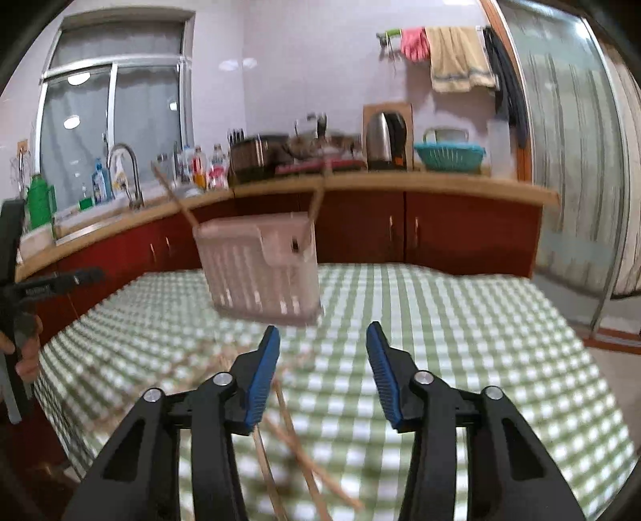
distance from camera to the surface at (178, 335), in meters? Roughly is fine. 0.34 m
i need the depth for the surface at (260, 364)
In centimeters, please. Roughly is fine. 9 cm
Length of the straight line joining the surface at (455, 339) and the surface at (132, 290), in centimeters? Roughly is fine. 73 cm
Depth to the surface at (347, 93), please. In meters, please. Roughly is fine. 1.06 m
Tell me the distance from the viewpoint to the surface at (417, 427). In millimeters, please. 62 mm
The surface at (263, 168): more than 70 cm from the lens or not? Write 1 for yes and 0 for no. 1
